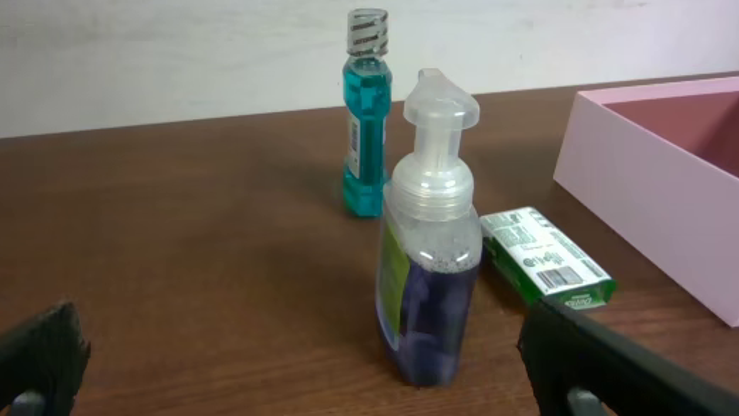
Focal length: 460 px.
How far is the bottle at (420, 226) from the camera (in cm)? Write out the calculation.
Actual size ≈ 5.2 cm
Opposite edges: (381, 223), (480, 232)
Apparent size = √((480 - 381)² + (232 - 223)²) = 99 px
Distance = focal length × actual size / apparent size = 460 × 5.2 / 99 = 24.2 cm
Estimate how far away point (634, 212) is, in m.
0.368
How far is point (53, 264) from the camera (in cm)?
37.8
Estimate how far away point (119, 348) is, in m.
0.303
